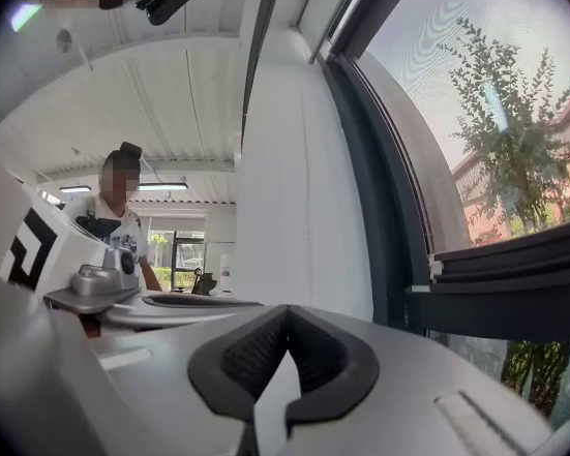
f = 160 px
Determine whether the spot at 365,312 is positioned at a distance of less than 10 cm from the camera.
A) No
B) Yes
A)
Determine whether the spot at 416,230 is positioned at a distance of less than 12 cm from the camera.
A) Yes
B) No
B)
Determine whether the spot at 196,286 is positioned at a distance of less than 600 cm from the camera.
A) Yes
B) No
A)
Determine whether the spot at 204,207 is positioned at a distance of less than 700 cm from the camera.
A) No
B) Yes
B)
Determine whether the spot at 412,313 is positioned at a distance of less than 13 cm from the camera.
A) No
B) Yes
A)
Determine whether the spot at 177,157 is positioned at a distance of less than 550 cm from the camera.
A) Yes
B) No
A)
